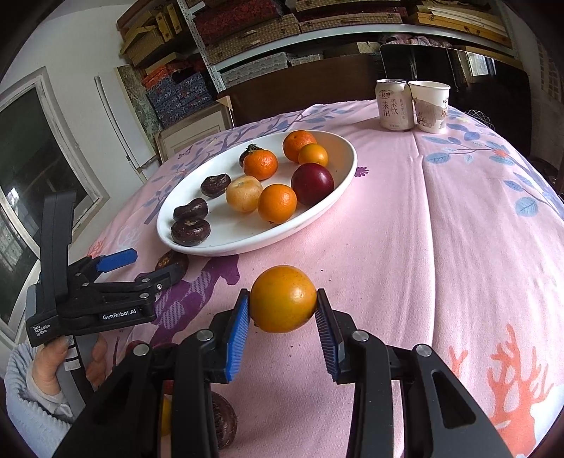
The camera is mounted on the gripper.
Q: Estimate how far from the lens pixel (280, 140) is. (in millimeters) Number only.
A: 323
Q: Pixel (253, 188) — depth in millimeters? Number only.
A: 214
Q: I need the actual distance from pixel (262, 279) to pixel (253, 188), not the on-screen one. (in millimeters) Number only.
A: 125
Q: what depth is pixel (255, 413) at
(in millimeters) Number only.
A: 101
